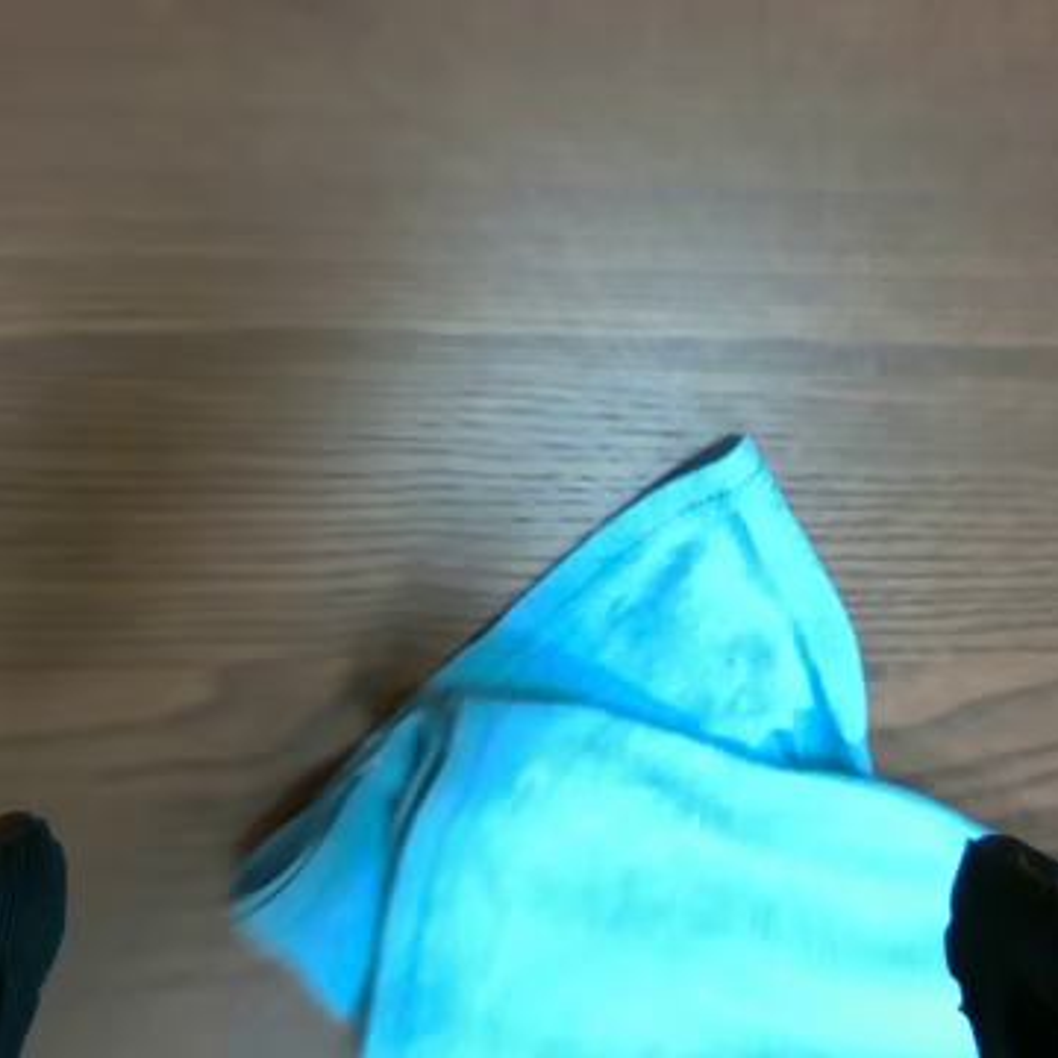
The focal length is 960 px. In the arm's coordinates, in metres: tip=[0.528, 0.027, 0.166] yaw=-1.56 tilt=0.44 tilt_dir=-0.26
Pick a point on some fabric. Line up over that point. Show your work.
Fabric: pixel (606, 868)
Spot straight below the gripper: (433, 633)
Error right in the image ≈ 0.049 m
Error up in the image ≈ -0.068 m
Image right, in the arm's axes = (cos(yaw), sin(yaw)) = (cos(-1.56), sin(-1.56)) = (0.011, -1.000)
Image up, in the arm's axes = (-sin(yaw), cos(yaw)) = (1.000, 0.011)
Move = error right × image right + error up × image up = 0.049 × (0.011, -1.000) + (-0.068) × (1.000, 0.011) = (-0.067, -0.050) m
New position = tip + move = (0.528, 0.027) + (-0.067, -0.050) = (0.461, -0.023) m
Length of the move = √((-0.067)² + (-0.050)²) = 0.084 m
Lined up before the move (within 0.02 m)? 0.084 ≥ 0.02, so no
